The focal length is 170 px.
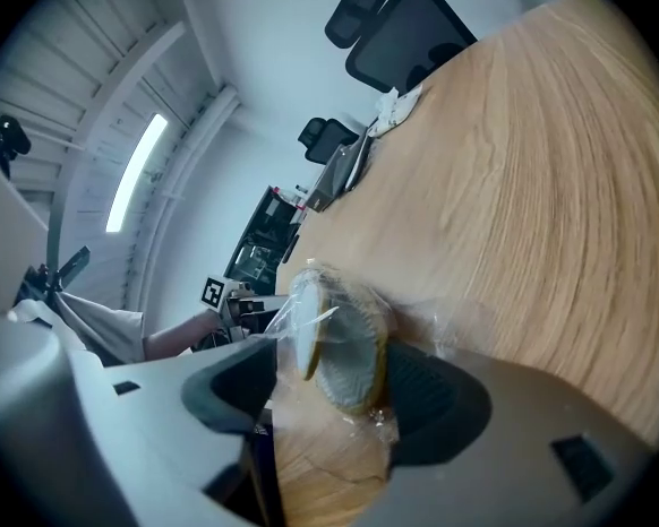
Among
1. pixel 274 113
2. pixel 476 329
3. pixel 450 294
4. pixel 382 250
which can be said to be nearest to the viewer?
pixel 476 329

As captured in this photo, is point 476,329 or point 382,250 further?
point 382,250

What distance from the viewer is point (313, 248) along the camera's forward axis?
0.46 meters

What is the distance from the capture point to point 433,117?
0.626 feet

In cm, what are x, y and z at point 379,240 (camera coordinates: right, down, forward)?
(5.8, -2.7, 19.2)

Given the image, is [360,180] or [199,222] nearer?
[360,180]

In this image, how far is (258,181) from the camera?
2619mm

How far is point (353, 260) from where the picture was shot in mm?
225

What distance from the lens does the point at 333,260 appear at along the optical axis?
291 millimetres

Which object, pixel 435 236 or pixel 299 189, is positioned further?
pixel 299 189

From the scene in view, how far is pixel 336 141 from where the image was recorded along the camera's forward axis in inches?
59.11

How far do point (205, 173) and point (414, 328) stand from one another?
11.314 ft

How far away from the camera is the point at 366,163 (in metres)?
0.38

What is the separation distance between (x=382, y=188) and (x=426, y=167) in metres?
0.09

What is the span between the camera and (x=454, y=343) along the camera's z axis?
77 millimetres

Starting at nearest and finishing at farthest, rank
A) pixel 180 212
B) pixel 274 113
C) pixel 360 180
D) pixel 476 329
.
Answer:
pixel 476 329 < pixel 360 180 < pixel 274 113 < pixel 180 212

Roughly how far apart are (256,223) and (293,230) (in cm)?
69.0

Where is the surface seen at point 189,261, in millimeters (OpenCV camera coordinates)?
(-2488, -11, 2553)

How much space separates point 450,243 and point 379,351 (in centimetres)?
8.7

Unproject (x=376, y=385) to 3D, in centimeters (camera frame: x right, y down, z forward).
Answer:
(2.5, 6.5, 8.0)

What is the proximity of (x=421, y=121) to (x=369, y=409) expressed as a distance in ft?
1.25

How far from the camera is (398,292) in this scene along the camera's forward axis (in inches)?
5.26

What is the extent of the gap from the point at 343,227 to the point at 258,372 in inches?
11.27
